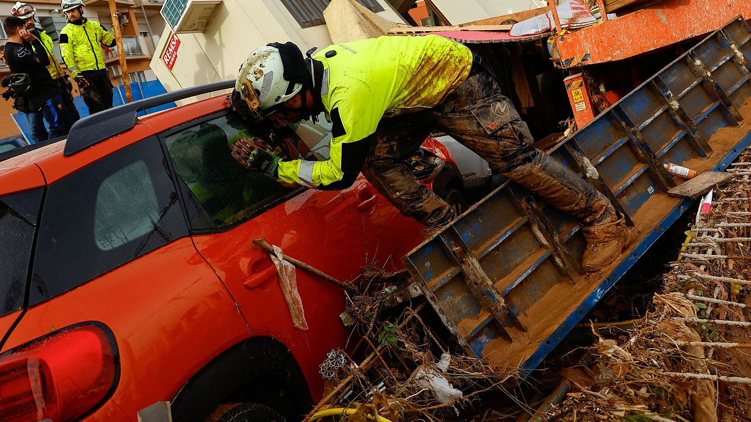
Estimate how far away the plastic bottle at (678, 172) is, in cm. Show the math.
Edges: (663, 165), (696, 175)
Actual size ≈ 25.1 cm
Apparent size = sqrt((696 - 663)^2 + (175 - 165)^2) = 34 px
Focal length ≈ 550 px
Depth = focal length * actual size / apparent size = 550 * 25.1 / 34 = 406.0 cm
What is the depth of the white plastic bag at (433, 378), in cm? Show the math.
Edges: (424, 364), (444, 403)
Actual size ≈ 20.8 cm
Apparent size = sqrt((444 - 424)^2 + (403 - 364)^2) = 44 px
Depth = focal length * actual size / apparent size = 550 * 20.8 / 44 = 260.0 cm
